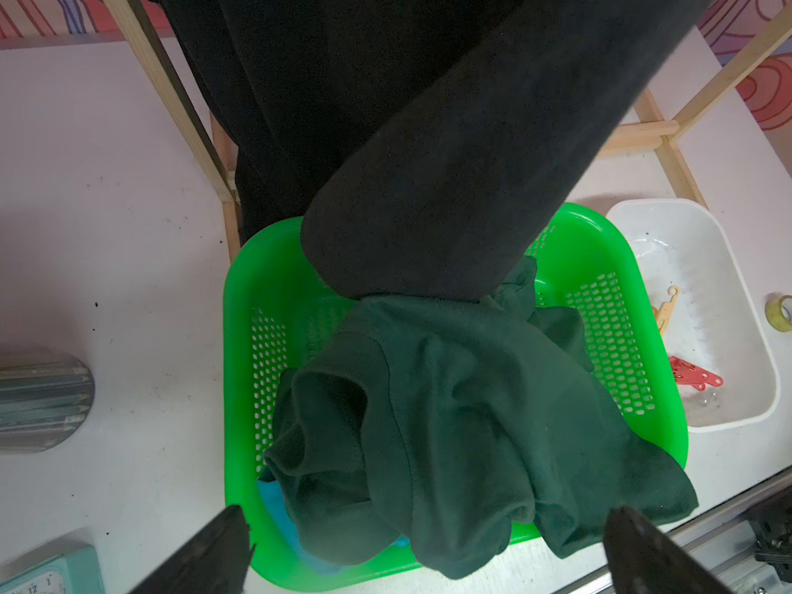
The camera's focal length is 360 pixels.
tool tip to the green basket located at x=285, y=310 along axis (centimeters)	26.2
L/R offset to the green basket located at x=285, y=310 (centimeters; count right as positive)	-13.5
